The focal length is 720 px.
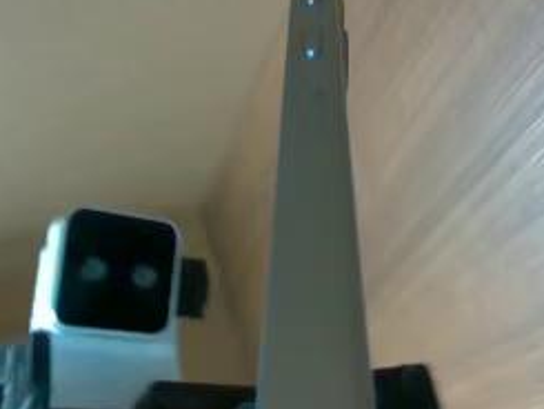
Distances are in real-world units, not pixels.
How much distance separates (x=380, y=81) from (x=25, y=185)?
426 millimetres

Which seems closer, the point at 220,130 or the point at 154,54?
the point at 154,54

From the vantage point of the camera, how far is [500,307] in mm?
435

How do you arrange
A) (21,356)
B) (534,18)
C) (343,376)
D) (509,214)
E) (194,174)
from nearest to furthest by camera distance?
(343,376) < (21,356) < (534,18) < (509,214) < (194,174)

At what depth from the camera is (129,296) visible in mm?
255

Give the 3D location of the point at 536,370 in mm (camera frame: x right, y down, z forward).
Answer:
(154, 96, 415)

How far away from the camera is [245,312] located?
871 mm

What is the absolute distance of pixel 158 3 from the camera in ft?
1.877

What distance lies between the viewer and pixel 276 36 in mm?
662

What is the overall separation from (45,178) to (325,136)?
721 mm

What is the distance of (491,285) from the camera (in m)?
0.439

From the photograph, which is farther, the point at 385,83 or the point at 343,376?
the point at 385,83

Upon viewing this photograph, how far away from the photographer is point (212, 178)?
0.895m

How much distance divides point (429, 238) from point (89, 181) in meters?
0.445

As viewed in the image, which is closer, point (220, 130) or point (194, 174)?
point (220, 130)

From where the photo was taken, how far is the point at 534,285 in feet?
1.328

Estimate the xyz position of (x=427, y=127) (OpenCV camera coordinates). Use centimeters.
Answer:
(10.5, -5.2, 47.7)

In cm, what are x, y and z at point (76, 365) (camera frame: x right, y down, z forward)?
(-6.3, 5.2, 24.0)

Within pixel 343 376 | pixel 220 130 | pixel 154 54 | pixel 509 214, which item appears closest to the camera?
pixel 343 376

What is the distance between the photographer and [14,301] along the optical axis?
911 mm

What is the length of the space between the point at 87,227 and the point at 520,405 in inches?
11.86

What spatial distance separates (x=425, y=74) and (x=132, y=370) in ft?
0.985

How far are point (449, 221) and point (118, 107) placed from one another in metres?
0.359
